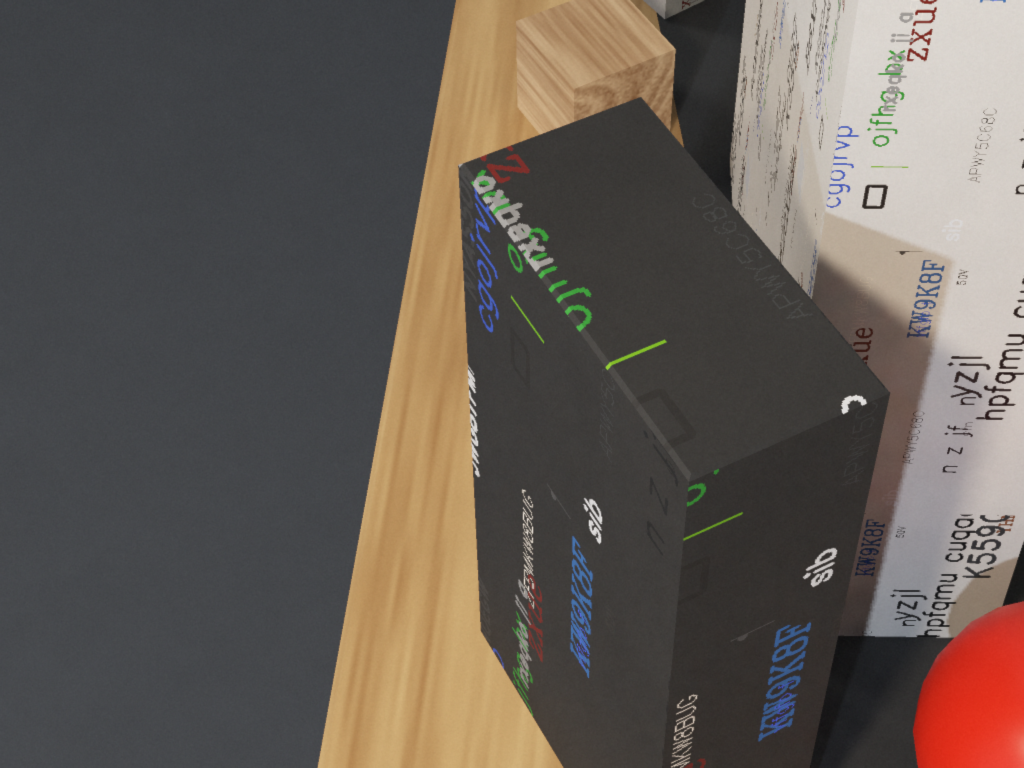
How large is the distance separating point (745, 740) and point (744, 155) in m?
0.192

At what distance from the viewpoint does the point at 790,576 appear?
34.6 cm

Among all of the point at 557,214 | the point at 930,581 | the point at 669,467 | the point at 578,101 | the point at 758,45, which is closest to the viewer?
the point at 669,467

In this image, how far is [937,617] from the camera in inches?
18.19

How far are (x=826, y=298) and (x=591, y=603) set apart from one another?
0.074 m

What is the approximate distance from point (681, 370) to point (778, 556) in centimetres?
4.2

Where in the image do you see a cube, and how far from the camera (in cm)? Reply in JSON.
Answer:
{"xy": [590, 62], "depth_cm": 55.3}

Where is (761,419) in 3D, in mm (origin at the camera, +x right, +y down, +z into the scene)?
(40, 6, 312)

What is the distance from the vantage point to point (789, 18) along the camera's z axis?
16.59 inches

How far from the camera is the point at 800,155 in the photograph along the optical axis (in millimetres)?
398

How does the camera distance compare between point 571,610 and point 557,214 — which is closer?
point 557,214

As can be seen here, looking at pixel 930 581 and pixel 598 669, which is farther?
pixel 930 581

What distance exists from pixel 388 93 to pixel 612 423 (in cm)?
162.1

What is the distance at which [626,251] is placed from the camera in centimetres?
33.6

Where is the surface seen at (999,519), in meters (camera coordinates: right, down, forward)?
(0.108, 0.030, 0.431)

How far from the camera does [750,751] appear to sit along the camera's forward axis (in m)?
0.392

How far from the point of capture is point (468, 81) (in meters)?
0.599

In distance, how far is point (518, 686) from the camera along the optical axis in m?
0.458
